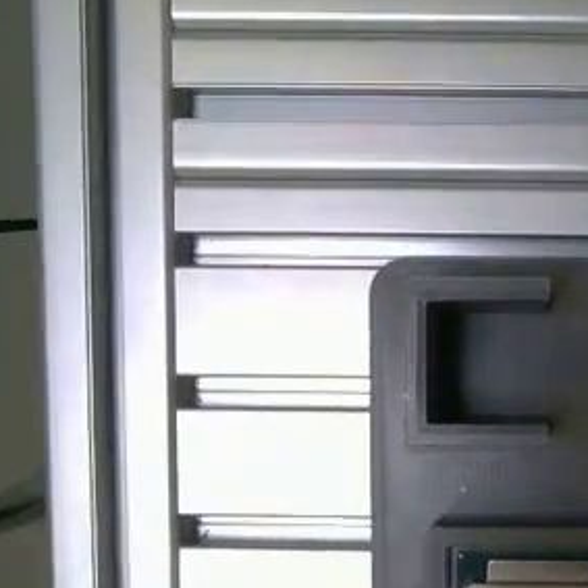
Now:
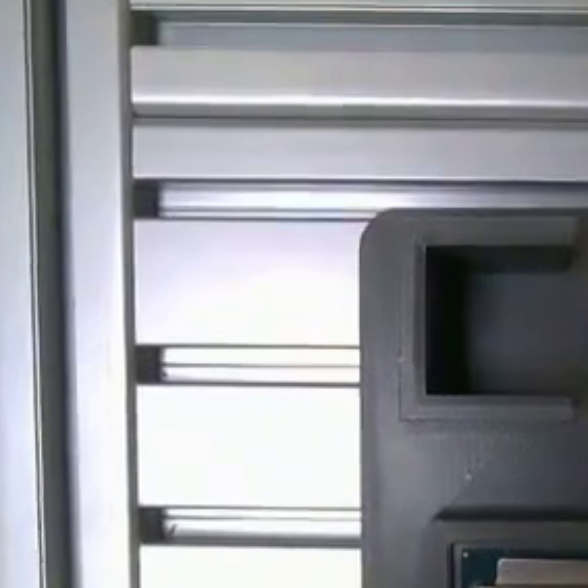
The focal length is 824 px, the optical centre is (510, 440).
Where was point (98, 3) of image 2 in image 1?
[145, 82]
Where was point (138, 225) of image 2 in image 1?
[178, 272]
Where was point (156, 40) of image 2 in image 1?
[194, 112]
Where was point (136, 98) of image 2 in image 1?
[177, 163]
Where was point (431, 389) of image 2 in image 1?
[431, 419]
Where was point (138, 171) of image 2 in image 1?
[178, 225]
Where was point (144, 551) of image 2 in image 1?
[183, 553]
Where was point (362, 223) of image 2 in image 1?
[372, 270]
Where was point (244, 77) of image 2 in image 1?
[270, 145]
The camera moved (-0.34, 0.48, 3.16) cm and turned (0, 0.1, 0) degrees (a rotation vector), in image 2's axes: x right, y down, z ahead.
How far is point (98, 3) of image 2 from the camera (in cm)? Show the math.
In image 1: (145, 82)
Lens distortion: too large to triangulate
Depth by eye ~ 19.2 cm
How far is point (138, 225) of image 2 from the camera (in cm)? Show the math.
In image 1: (178, 272)
Lens distortion: small
Corrected for the turn = (178, 272) rotated by (0, -0.1, 0) degrees = (176, 272)
Parallax in y = 272 - 225 = 47 px
Pixels from centre = 272 - 440 = -168 px
Depth = (focal length * move down - pixels from centre * move ahead) / parallax = (824 * 0.48 - (-168) * 3.16) / 47 = (395.52 - (-530.88)) / 47 = 926.4 / 47 = 19.7 cm
